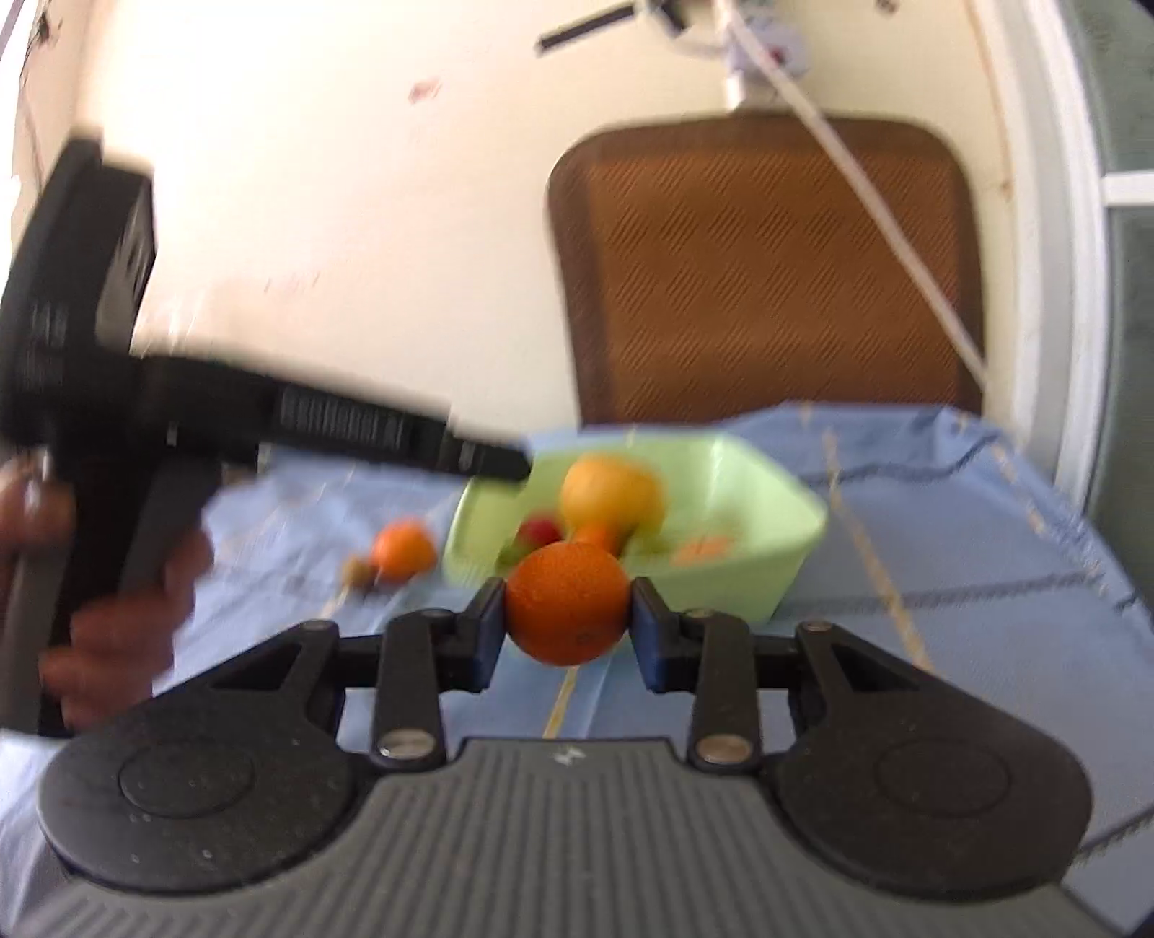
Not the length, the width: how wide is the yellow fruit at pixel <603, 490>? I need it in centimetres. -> About 4.0 cm across.
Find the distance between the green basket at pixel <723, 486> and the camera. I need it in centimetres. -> It's roughly 34.2 cm from the lens.
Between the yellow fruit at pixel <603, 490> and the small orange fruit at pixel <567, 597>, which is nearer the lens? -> The small orange fruit is in front.
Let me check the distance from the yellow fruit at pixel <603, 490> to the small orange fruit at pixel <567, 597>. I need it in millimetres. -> I get 165 mm.
